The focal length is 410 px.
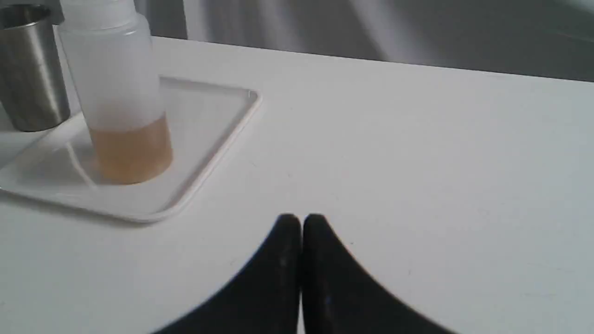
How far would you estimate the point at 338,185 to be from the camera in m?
0.413

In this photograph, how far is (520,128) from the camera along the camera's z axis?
20.26 inches

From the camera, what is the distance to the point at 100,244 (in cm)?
33.7

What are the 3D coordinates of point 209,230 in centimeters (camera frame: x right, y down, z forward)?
(-7.5, 6.3, 35.5)

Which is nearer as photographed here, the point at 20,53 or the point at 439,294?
the point at 439,294

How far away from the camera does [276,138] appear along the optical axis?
47.9 centimetres

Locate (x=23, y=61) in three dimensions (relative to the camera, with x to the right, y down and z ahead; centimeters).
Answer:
(-28.2, -9.9, 42.9)

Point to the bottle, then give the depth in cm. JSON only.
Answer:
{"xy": [116, 92], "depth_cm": 35.3}

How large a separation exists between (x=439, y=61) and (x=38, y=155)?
2.815 ft

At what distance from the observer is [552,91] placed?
1.964ft

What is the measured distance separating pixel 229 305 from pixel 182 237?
0.293 metres

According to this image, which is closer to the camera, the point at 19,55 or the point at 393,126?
the point at 19,55

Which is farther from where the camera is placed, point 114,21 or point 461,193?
point 461,193

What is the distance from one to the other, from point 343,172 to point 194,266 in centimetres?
18.0

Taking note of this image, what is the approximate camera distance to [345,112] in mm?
535

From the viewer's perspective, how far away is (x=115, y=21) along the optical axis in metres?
0.329

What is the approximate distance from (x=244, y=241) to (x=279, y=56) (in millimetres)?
413

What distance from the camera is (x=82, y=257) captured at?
32.6cm
